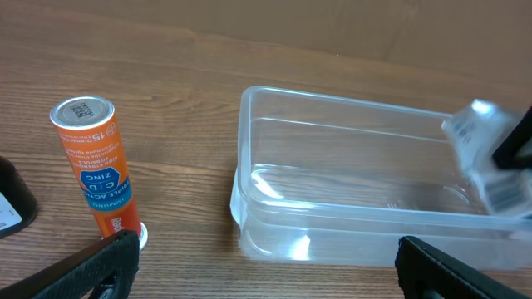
From the end effector fingertips to the container near column 350, row 183 it is 9.8 inches.
